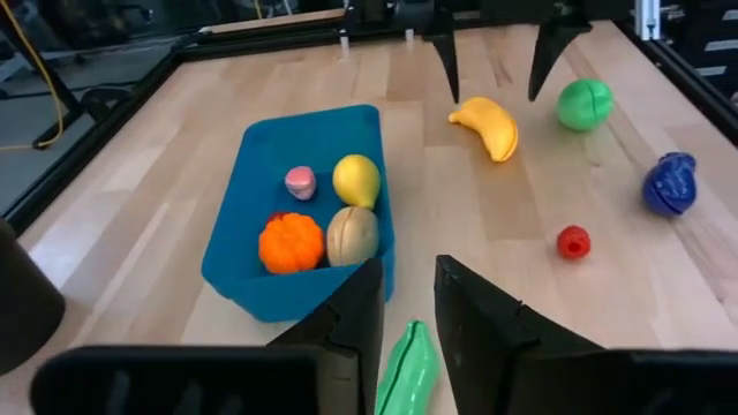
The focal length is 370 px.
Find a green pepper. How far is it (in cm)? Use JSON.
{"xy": [406, 363], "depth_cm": 21.1}
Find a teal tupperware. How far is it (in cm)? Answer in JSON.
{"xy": [249, 249], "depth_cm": 30.7}
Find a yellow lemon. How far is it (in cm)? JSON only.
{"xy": [356, 180], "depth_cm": 32.1}
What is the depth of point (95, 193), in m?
0.431
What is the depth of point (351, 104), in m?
0.489
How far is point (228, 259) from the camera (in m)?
0.275
